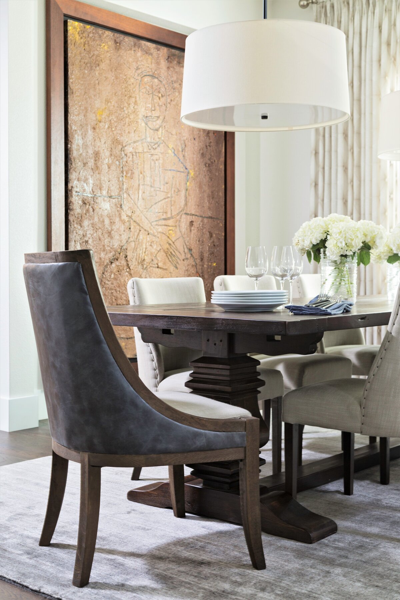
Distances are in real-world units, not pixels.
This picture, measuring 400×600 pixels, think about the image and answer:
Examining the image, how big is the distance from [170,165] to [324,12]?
1.81 meters

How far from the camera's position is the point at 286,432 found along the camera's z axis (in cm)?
239

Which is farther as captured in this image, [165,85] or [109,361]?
[165,85]

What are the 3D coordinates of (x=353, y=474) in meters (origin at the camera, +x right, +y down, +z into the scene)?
(0.60, 0.68, 2.67)

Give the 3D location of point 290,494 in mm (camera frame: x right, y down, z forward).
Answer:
(315, 677, 2365)

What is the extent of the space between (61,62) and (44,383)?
2.69 meters

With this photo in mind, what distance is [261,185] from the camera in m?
5.67

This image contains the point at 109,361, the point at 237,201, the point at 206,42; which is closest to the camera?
the point at 109,361

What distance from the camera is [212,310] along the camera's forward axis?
2.46 meters

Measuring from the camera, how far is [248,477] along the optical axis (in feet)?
6.21

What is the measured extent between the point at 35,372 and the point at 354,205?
8.83ft

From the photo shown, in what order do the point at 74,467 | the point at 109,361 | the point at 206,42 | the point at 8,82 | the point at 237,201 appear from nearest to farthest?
the point at 109,361 < the point at 206,42 < the point at 74,467 < the point at 8,82 < the point at 237,201

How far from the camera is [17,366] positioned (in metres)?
3.92

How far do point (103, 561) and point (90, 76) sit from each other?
3093mm

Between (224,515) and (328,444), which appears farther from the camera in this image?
(328,444)

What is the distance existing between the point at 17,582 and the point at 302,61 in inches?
76.7

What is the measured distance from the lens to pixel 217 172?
5156 mm

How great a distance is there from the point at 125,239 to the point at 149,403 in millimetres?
2783

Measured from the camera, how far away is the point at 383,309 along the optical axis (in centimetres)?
259

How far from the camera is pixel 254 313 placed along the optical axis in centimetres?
231

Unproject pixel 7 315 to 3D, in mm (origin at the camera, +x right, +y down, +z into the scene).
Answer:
(-1092, 88, 3859)

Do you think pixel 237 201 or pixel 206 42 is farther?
pixel 237 201

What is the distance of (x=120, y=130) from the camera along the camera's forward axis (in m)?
4.41
